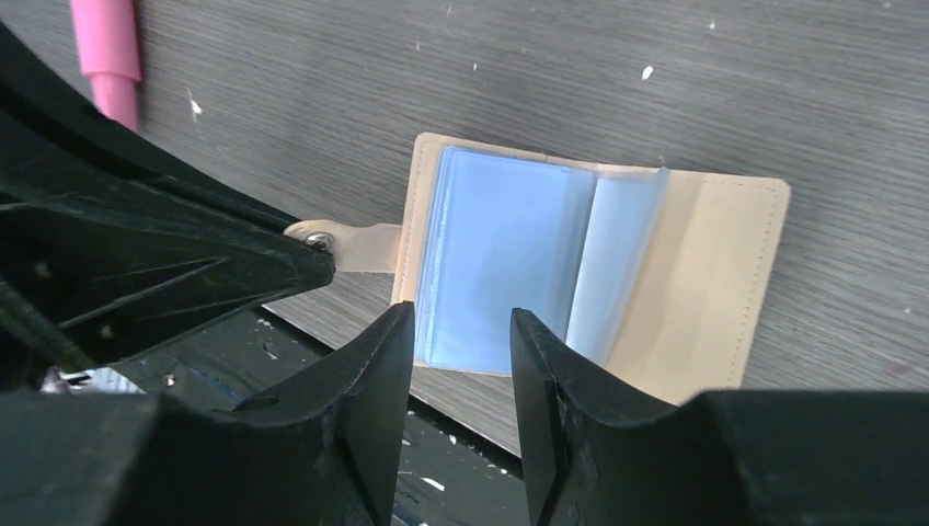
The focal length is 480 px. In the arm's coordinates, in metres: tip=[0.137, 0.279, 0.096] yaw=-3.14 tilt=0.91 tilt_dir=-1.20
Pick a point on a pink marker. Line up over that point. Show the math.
Pink marker: at (111, 43)
Going straight down, the gripper lands at: (523, 295)
Error right in the picture ≈ -0.273 m
Error up in the picture ≈ 0.148 m
Picture right, in the arm's axes = (cos(yaw), sin(yaw)) = (cos(-3.14), sin(-3.14)) = (-1.000, -0.002)
Picture up, in the arm's axes = (-sin(yaw), cos(yaw)) = (0.002, -1.000)
Move = error right * picture right + error up * picture up = -0.273 * (-1.000, -0.002) + 0.148 * (0.002, -1.000) = (0.273, -0.147) m
New position = tip + move = (0.137, 0.279) + (0.273, -0.147) = (0.410, 0.132) m
Length of the move = sqrt(0.273^2 + (-0.147)^2) = 0.310 m
Lined up already (within 0.02 m)? 0.310 >= 0.02, so no
